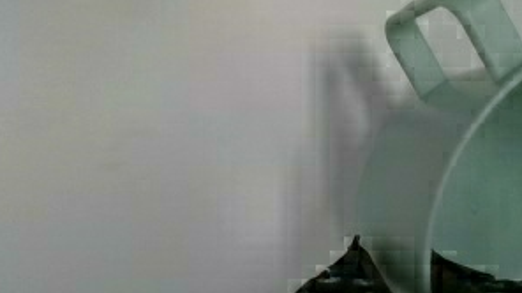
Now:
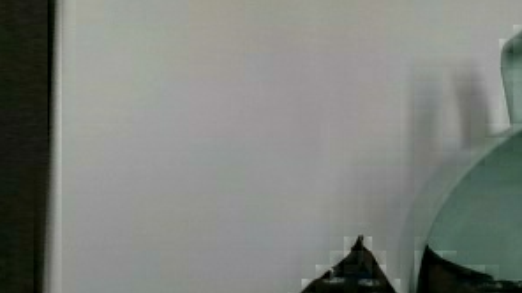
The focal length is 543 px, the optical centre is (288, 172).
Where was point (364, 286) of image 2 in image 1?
on the gripper
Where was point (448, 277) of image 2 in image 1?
on the gripper
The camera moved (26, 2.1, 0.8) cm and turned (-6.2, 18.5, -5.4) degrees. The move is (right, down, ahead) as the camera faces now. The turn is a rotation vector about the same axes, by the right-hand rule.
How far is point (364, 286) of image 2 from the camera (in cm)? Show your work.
Match in image 1: it moves with the camera, so can't triangulate
Estimated depth: about 13.2 cm
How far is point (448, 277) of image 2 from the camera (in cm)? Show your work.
Match in image 1: it moves with the camera, so can't triangulate
Estimated depth: about 14.2 cm
